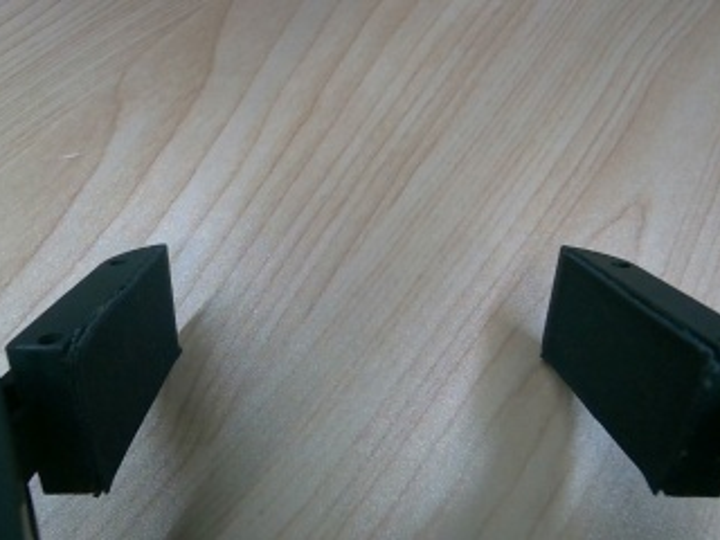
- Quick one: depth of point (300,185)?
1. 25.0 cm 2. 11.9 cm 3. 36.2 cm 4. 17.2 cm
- 2. 11.9 cm
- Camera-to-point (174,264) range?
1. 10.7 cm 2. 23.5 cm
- 1. 10.7 cm
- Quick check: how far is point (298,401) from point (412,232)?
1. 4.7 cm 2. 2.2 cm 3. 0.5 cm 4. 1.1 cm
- 1. 4.7 cm
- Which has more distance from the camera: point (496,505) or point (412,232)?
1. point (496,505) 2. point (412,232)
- 2. point (412,232)
